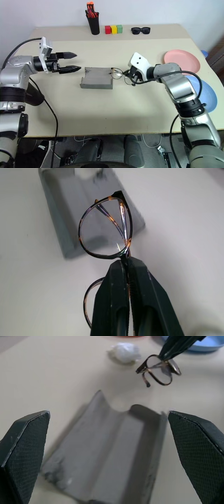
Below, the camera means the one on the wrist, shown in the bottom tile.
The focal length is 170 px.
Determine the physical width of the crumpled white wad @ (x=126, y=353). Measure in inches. 1.9 inches
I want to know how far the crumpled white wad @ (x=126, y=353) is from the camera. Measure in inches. The camera is 14.7 inches from the crumpled white wad @ (x=126, y=353).
